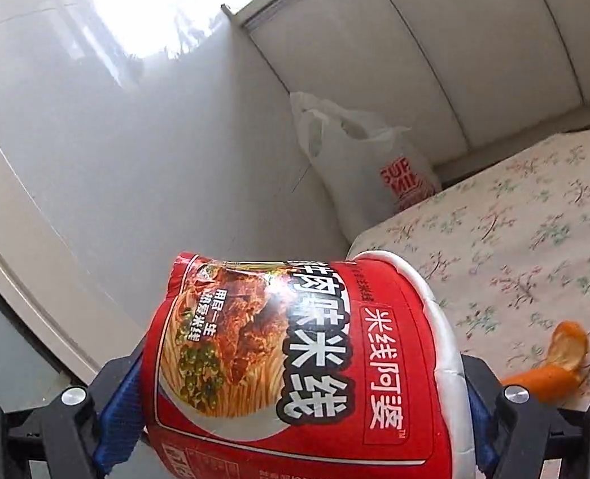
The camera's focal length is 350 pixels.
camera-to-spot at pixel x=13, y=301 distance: 20.2 centimeters.
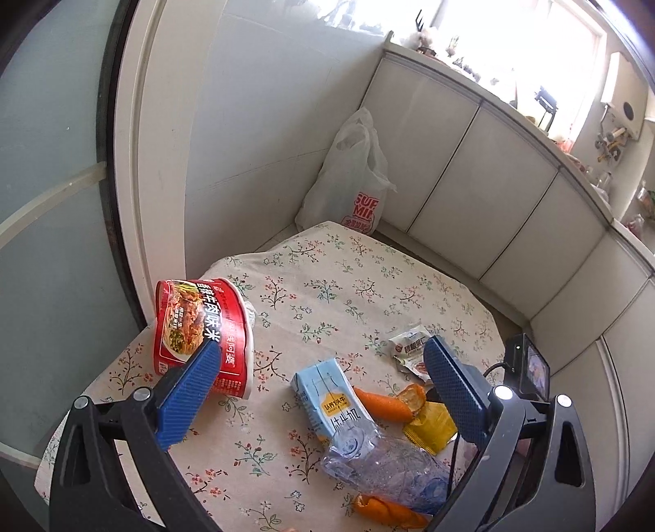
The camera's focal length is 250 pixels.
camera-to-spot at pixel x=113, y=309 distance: 20.5 centimeters.
